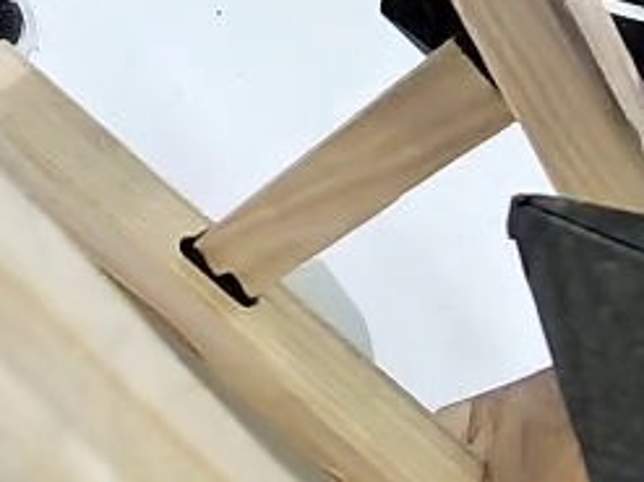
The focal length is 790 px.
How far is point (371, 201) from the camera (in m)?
0.220
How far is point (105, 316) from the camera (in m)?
0.096
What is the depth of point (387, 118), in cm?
20.6
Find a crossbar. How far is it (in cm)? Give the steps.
Position in the image: (350, 165)
Opposite edges: (324, 140), (377, 214)
Span in pixels = √((377 − 324)² + (214 − 140)²) = 91 px
Actual span ≈ 2.6 cm
Distance = focal length × actual span ÷ span in pixels = 790 × 2.6 ÷ 91 = 22.6 cm
